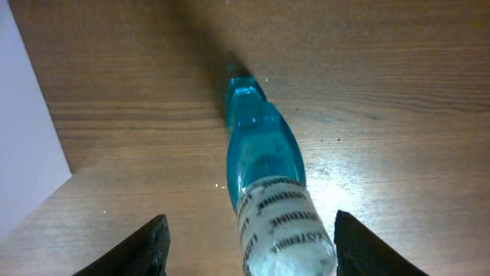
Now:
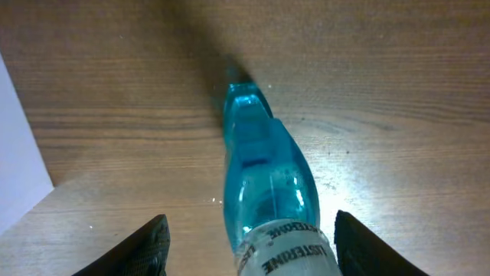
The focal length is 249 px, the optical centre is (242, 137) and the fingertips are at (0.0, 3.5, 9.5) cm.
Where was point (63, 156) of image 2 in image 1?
[80, 145]
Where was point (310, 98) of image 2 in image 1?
[303, 90]
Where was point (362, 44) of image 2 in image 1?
[349, 40]
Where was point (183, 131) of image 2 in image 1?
[188, 121]
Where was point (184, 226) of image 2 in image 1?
[189, 211]
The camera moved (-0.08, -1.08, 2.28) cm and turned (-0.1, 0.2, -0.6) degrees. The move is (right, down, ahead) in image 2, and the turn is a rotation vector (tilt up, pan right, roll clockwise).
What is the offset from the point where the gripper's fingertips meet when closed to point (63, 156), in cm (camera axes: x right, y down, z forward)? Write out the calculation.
Same point in image 1: (80, 145)
Lens distortion: small
With the camera's turn undone = (80, 145) rotated by (0.1, -0.2, 0.6) degrees = (79, 143)
Disparity in x = 79 - 63 = 16 px
Pixels from centre = 79 - 242 = -163 px
Depth = (focal length × move right - pixels from centre × move ahead) / disparity = (249 × (-0.08) - (-163) × 2.28) / 16 = (-19.92 - (-371.64)) / 16 = 351.72 / 16 = 22.0 cm
Right of the camera ≈ -16.0 cm
Down from the camera ≈ 1.7 cm
Offset = (right, down, depth) - fingertips = (-16.0, 1.7, 22.0) - (0.0, 3.5, 9.5) = (-16.0, -1.8, 12.5) cm
Between the fingers? no
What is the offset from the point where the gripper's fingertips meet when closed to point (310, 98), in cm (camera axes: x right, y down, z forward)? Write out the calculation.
Same point in image 1: (303, 90)
Lens distortion: small
With the camera's turn undone = (303, 90) rotated by (0.1, -0.2, 0.6) degrees = (303, 90)
Disparity in y = 90 - 98 = -8 px, too small to triangulate
Estimated depth ≈ 21.4 cm
Right of the camera = (x - centre x) × depth / focal length = (310 - 242) × 21.4 / 249 = 5.8 cm
Down from the camera = (y - centre y) × depth / focal length = (98 - 137) × 21.4 / 249 = -3.4 cm
Offset = (right, down, depth) - fingertips = (5.8, -3.4, 21.4) - (0.0, 3.5, 9.5) = (5.8, -6.9, 11.9) cm
Between the fingers? no
